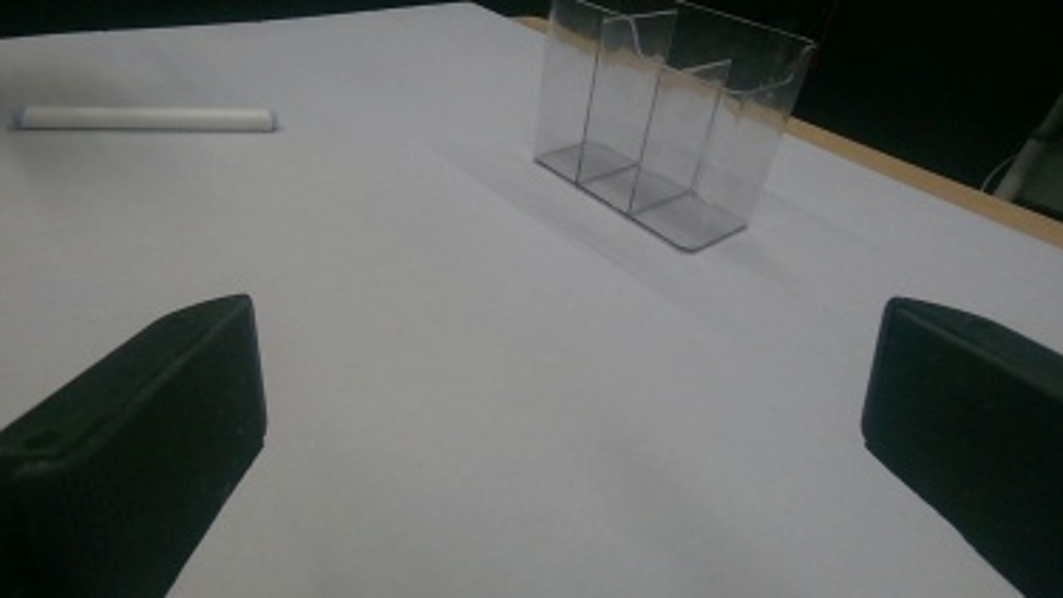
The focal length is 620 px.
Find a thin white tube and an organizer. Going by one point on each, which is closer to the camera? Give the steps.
Thin white tube: at (35, 117), depth ≈ 36.2 cm
Organizer: at (670, 75), depth ≈ 28.8 cm
Depths: 28.8 < 36.2
Answer: organizer
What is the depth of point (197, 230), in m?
0.295
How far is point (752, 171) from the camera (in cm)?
30.9
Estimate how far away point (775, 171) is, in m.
0.411
